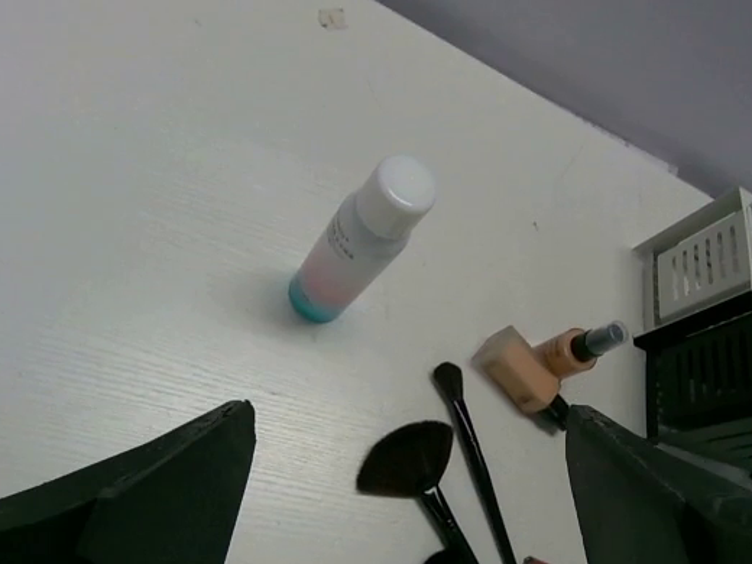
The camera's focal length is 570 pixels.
(1) Is the thin brush at (449, 379) located up or down from the bottle at (366, 235), as seen in the picture?
Solution: Down
(2) Is the bottle at (366, 235) narrow enough to fit in the gripper, which opens to 19 mm?
Solution: Nope
